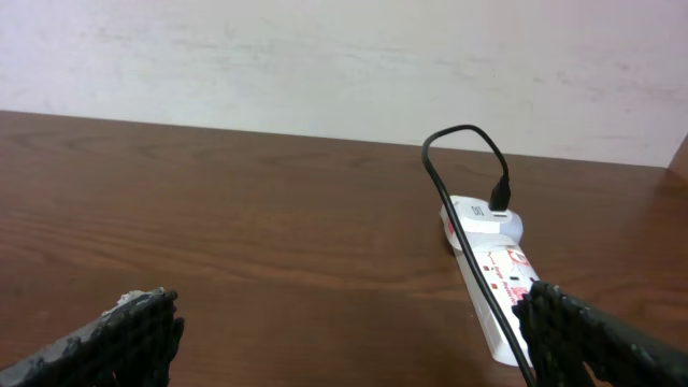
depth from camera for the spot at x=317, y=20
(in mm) Around 532 mm.
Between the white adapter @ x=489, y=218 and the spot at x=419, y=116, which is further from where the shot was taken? The farther one is the spot at x=419, y=116.
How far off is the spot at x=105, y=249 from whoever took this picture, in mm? It's 346 mm away.
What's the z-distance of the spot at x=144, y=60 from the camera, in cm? 57.0 cm.
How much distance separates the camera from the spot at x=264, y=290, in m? The depth is 0.314 m.
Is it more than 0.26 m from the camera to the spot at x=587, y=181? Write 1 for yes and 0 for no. 1
